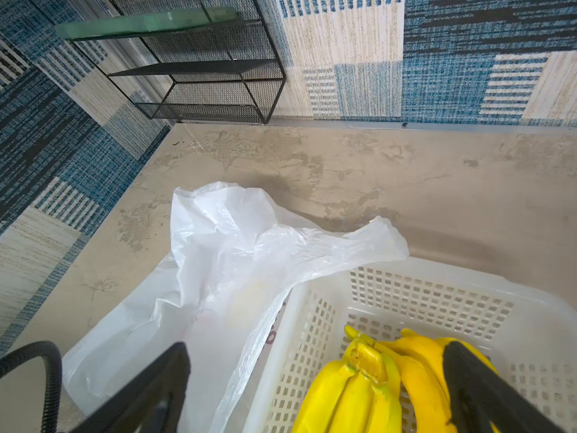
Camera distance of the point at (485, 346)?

29.4 cm

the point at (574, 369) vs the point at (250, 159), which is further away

The point at (250, 159)

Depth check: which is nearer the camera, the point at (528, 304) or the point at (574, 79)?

The point at (528, 304)

